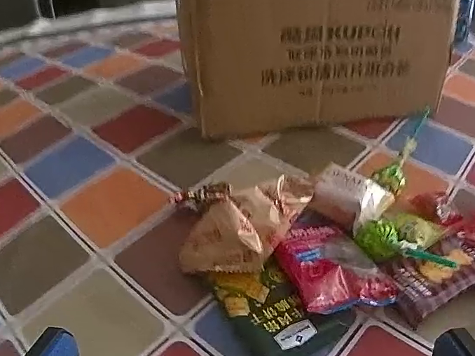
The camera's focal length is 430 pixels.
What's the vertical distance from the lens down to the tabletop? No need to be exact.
8 in
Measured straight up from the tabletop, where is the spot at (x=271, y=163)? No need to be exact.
0 in
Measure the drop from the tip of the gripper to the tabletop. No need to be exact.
3 in
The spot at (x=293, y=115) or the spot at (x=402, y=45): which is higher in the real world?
The spot at (x=402, y=45)
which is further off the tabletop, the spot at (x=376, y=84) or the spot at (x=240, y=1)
The spot at (x=240, y=1)
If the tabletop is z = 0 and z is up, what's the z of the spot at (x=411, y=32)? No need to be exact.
4 in
